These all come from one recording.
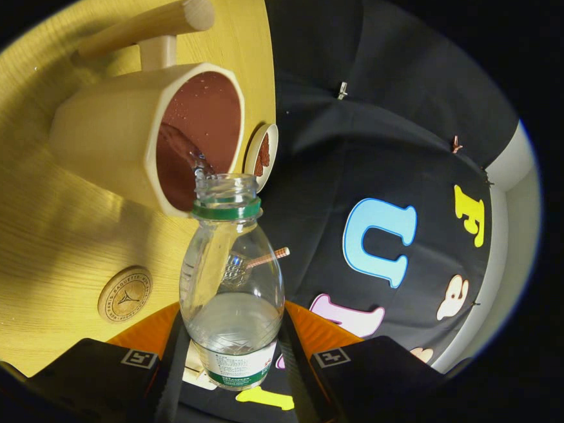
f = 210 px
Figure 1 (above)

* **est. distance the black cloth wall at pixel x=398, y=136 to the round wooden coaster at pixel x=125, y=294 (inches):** 44
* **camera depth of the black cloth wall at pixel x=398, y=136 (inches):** 33
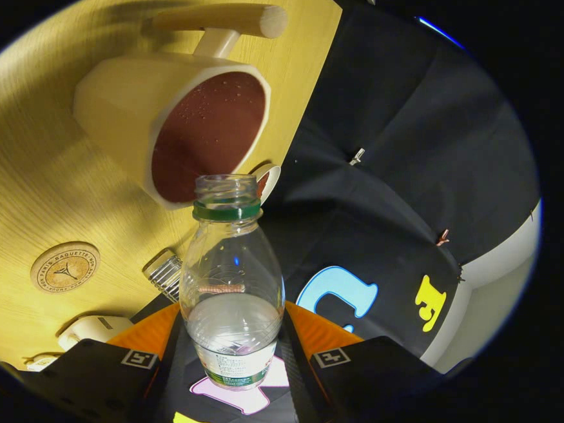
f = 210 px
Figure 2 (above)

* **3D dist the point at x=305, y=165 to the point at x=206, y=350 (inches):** 37
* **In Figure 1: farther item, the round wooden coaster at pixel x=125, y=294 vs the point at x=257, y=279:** round wooden coaster at pixel x=125, y=294
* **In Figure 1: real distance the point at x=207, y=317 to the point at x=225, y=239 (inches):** 2
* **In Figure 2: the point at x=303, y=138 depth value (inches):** 38
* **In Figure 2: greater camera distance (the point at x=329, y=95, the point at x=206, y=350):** point at x=329, y=95
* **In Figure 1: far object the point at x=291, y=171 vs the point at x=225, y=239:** point at x=291, y=171
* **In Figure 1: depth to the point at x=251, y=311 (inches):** 4
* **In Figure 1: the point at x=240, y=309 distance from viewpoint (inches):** 4
